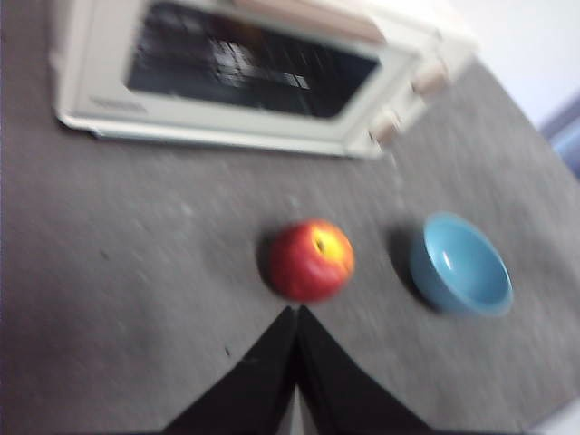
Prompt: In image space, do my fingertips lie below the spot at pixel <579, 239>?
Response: yes

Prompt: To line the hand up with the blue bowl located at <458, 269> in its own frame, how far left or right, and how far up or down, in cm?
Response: 19.8 cm right, 16.7 cm down

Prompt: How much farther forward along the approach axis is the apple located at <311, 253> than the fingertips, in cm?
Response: ~21.1 cm

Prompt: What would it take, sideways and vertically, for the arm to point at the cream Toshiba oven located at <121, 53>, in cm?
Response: 12.9 cm left, 7.8 cm up

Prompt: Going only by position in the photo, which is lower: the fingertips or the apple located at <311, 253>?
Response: the fingertips

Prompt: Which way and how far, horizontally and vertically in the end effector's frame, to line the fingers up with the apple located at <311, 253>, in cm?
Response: 1.1 cm right, 7.9 cm down

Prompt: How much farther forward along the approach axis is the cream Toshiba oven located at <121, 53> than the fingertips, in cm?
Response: ~22.1 cm

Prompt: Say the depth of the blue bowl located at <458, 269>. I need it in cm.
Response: ~50.9 cm

